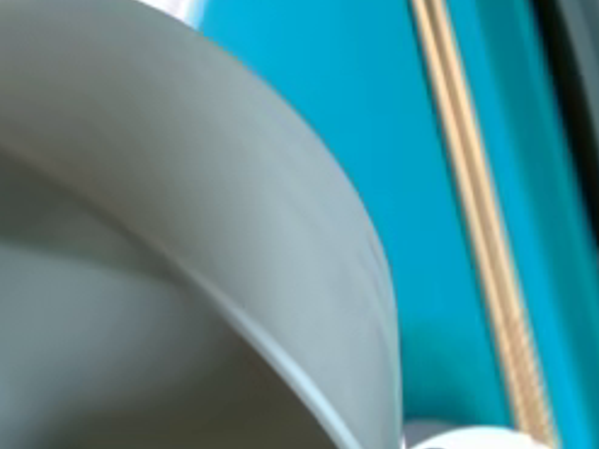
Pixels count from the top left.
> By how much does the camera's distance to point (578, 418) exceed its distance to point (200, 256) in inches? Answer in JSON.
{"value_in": 11.4}
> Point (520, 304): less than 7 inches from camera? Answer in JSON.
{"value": false}
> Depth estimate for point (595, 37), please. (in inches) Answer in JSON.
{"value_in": 11.8}
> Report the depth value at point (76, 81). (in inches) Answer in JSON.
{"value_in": 3.2}
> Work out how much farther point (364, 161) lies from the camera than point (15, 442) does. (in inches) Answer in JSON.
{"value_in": 6.3}
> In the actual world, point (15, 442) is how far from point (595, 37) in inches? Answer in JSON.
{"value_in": 9.9}
